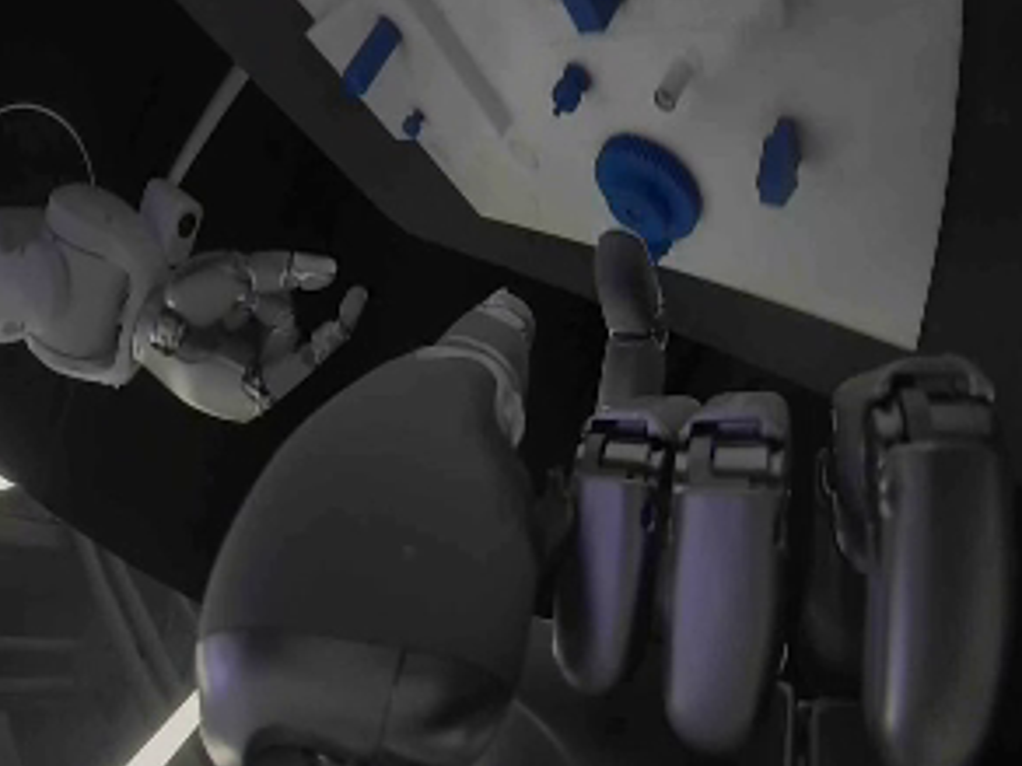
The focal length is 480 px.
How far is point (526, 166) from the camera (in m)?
0.334
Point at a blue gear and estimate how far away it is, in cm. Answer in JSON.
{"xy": [649, 190], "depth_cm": 23.7}
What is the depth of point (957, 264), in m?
0.157
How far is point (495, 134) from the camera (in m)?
0.292
